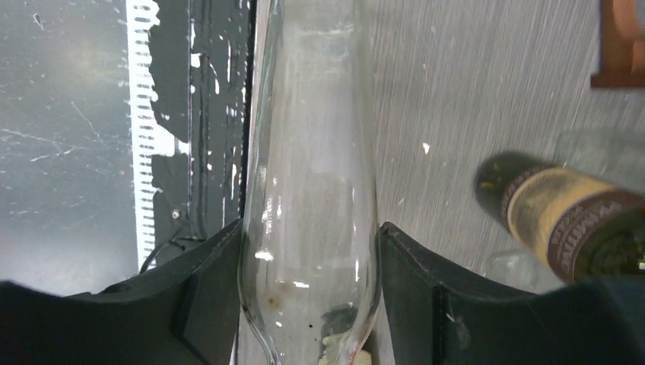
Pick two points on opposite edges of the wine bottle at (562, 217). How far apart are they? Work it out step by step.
True size ≈ 7.4 cm
Endpoints: (546, 266), (578, 172)
Size in pixels = √((578 − 546)² + (266 − 172)²) = 99 px
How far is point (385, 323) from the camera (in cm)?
41.3
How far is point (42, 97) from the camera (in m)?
0.362
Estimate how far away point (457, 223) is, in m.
0.373
